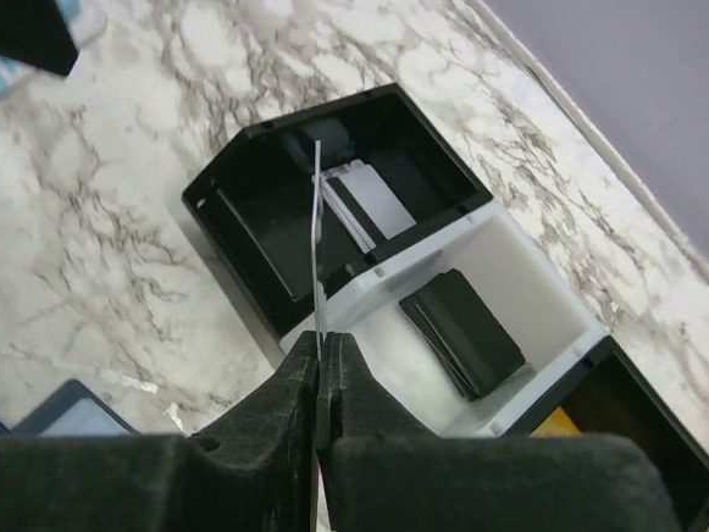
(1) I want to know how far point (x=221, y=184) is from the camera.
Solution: About 35.4 cm.
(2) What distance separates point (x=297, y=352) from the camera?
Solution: About 12.3 cm.
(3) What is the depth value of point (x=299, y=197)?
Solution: About 42.1 cm.
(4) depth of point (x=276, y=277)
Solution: About 33.1 cm.
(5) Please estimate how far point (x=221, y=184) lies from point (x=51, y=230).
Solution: About 11.3 cm.
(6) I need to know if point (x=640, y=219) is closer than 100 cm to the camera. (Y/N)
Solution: Y.
